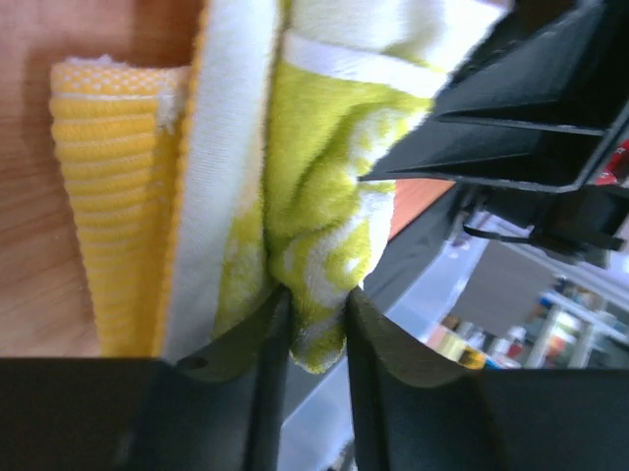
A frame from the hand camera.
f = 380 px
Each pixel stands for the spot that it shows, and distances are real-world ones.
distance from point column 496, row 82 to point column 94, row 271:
12 cm
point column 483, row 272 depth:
228 cm
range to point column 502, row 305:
235 cm
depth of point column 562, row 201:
39 cm
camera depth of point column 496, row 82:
11 cm
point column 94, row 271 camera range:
9 cm
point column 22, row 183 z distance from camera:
8 cm
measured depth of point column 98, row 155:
8 cm
